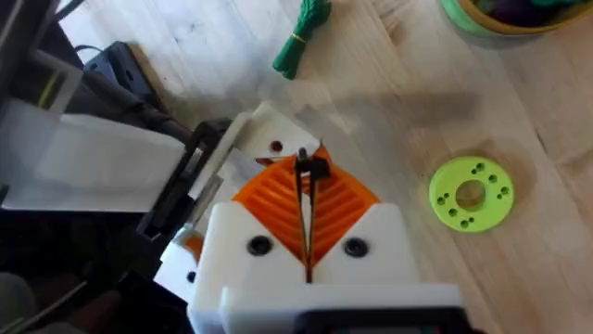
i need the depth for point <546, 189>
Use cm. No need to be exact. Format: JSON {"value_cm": 39}
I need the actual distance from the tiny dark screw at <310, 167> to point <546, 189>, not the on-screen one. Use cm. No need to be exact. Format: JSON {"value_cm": 36}
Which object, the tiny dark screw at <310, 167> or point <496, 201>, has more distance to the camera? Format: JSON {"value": "point <496, 201>"}
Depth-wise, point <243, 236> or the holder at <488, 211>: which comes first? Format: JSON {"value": "point <243, 236>"}
